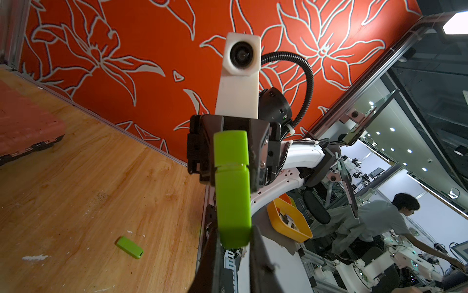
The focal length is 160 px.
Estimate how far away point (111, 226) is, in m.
0.365
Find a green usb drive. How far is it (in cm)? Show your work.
Location: (125, 244)
Edges: (118, 239), (142, 255)
Span in the image = √((142 − 118)² + (255 − 239)²) = 29 px
Real span ≈ 5.9 cm
Distance = focal length × real span / span in the image = 160 × 5.9 / 29 = 32.6 cm
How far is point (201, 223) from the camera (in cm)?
52.3
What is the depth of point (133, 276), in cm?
33.0
